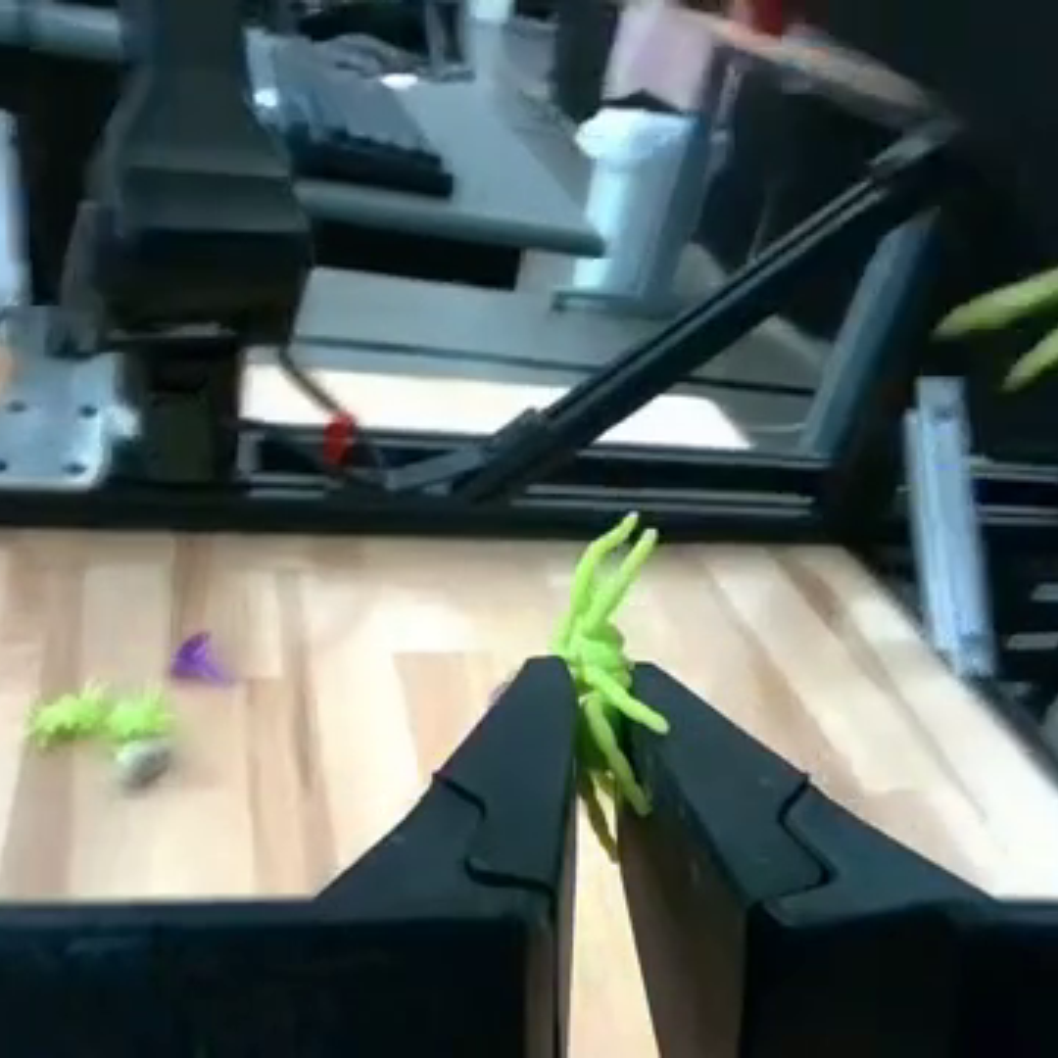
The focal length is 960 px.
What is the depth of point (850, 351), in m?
0.51
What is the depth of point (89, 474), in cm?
40.7
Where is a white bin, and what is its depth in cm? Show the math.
Position in the image: (633, 142)
Edges: (621, 292), (635, 110)
Size in pixels = sqrt((635 - 621)^2 + (292 - 110)^2) = 183 px
Actual size: about 58.0 cm
Depth = focal length * actual size / size in pixels = 960 * 58.0 / 183 = 304.3 cm
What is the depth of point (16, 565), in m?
0.39
